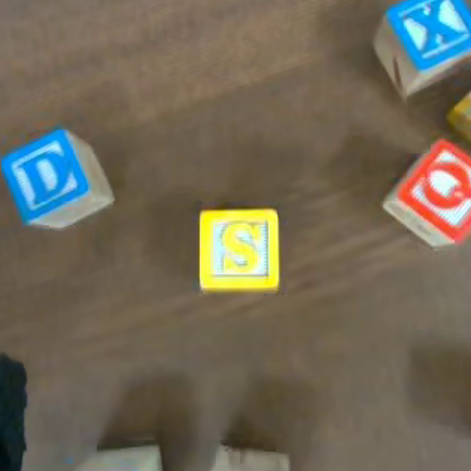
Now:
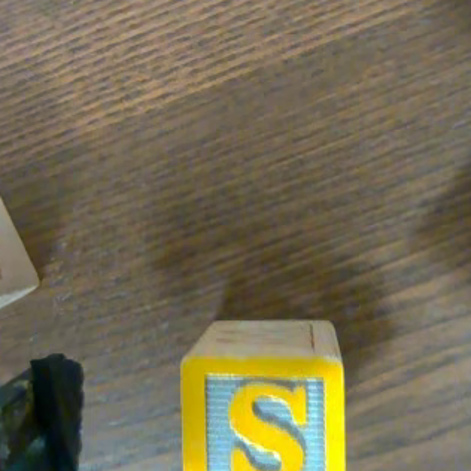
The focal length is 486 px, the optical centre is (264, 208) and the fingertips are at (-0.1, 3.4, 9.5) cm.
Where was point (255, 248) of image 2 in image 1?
[234, 180]
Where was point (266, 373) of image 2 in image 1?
[241, 218]
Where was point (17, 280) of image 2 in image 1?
[107, 193]
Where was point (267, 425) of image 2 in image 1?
[241, 244]
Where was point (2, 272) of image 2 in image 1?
[101, 186]
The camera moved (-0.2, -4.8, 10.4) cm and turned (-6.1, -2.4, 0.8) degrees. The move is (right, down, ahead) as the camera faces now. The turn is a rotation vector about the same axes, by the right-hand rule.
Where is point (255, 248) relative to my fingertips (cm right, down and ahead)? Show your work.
Same point in image 1: (234, 180)
Lens distortion: small
Corrected for the turn = (234, 180) rotated by (6.1, 2.4, -0.8) degrees = (253, 128)
Disparity in y = 128 - 248 = -120 px
Pixels from centre = 128 - 208 = -80 px
Depth = (focal length * move down - pixels from centre * move ahead) / disparity = (486 * (-4.8) - (-80) * 10.4) / (-120) = (-2332.8 - (-832)) / (-120) = -1500.8 / (-120) = 12.5 cm
Right of the camera = (x - centre x) * depth / focal length = (255 - 264) * 12.5 / 486 = -0.2 cm
Down from the camera = (y - centre y) * depth / focal length = (248 - 208) * 12.5 / 486 = 1.0 cm
Offset = (right, down, depth) - fingertips = (-0.2, 1.0, 12.5) - (-0.1, 3.4, 9.5) = (-0.1, -2.4, 3.0) cm
Between the fingers? no
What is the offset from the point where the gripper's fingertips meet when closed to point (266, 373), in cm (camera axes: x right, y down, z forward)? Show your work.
Same point in image 1: (241, 218)
Lens distortion: small
Corrected for the turn = (241, 218) rotated by (6.1, 2.4, -0.8) degrees = (261, 166)
Disparity in y = 166 - 373 = -207 px
Pixels from centre = 166 - 208 = -42 px
Depth = (focal length * move down - pixels from centre * move ahead) / disparity = (486 * (-4.8) - (-42) * 10.4) / (-207) = (-2332.8 - (-436.8)) / (-207) = -1896 / (-207) = 9.2 cm
Right of the camera = (x - centre x) * depth / focal length = (266 - 264) * 9.2 / 486 = 0.0 cm
Down from the camera = (y - centre y) * depth / focal length = (373 - 208) * 9.2 / 486 = 3.1 cm
Offset = (right, down, depth) - fingertips = (0.0, 3.1, 9.2) - (-0.1, 3.4, 9.5) = (0.1, -0.3, -0.3) cm
Between the fingers? yes
